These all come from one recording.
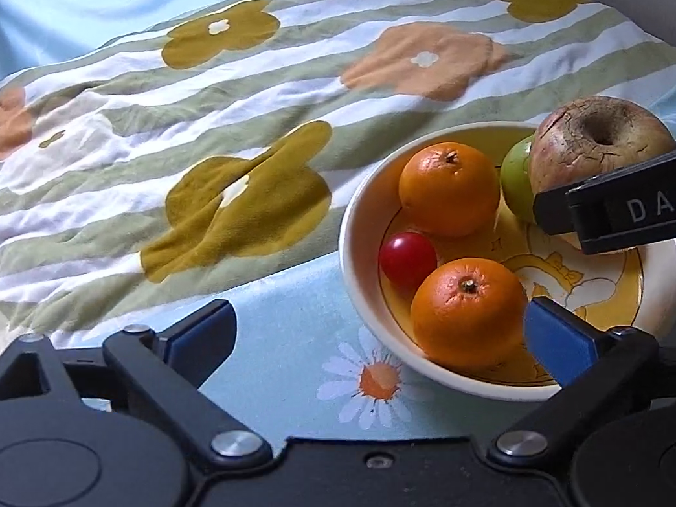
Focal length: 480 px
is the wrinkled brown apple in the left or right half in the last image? right
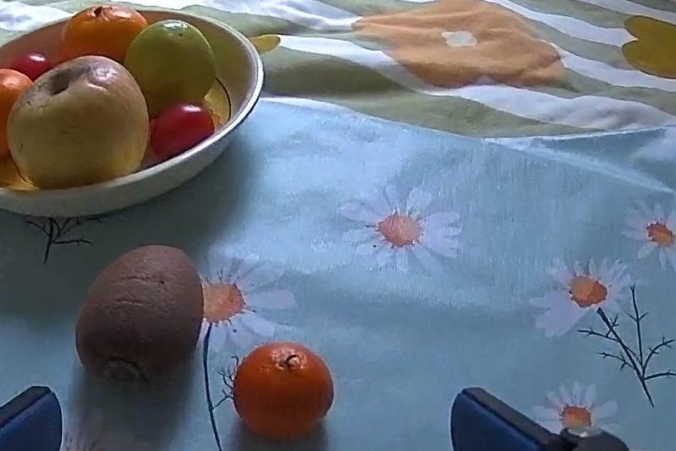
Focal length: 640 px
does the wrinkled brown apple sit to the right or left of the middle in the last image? left
